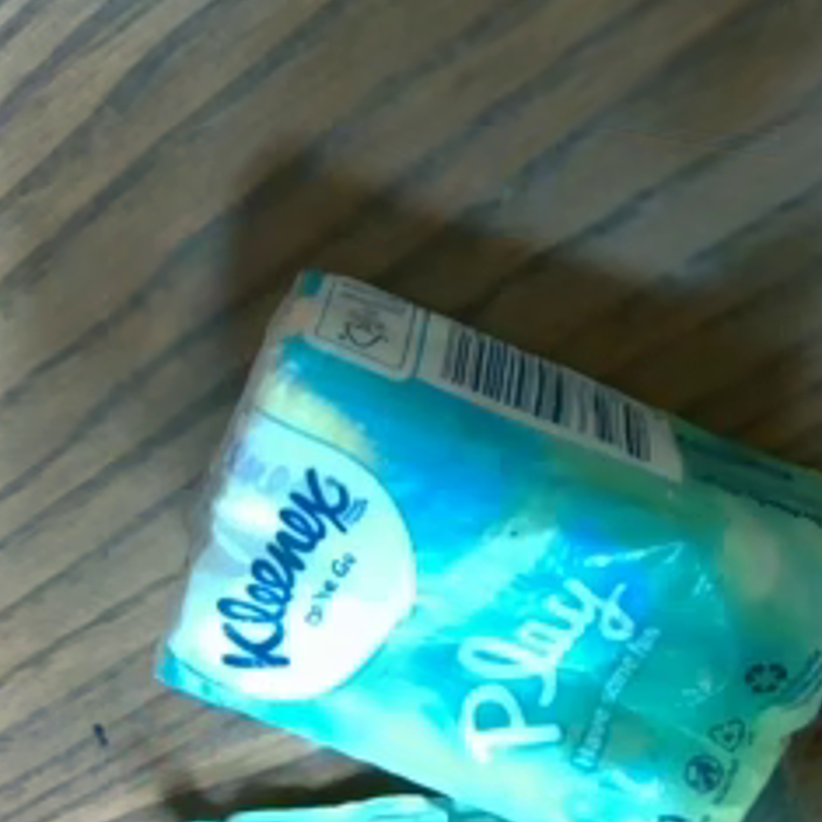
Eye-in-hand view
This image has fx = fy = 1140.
| true width of the mint-green crinkled plastic packet at column 529, row 592 | 7.4 centimetres |
| sensor-to-mint-green crinkled plastic packet at column 529, row 592 distance | 12.7 centimetres |
